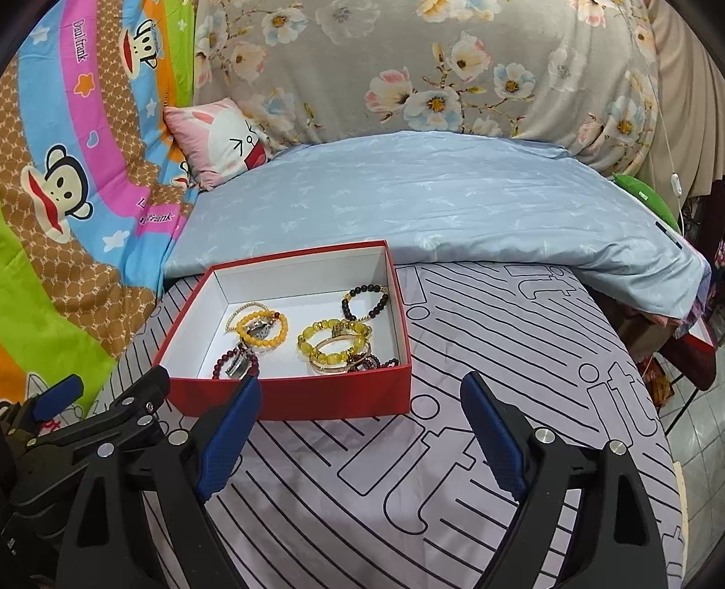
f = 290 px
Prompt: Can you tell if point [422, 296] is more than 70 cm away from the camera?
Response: No.

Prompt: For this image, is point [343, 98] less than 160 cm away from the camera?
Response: Yes.

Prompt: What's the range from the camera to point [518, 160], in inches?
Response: 30.0 in.

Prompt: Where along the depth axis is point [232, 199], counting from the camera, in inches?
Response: 25.3 in.

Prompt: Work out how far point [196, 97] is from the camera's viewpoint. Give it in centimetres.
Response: 73.9 cm.

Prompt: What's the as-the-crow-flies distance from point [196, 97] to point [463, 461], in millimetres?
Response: 1230 mm.

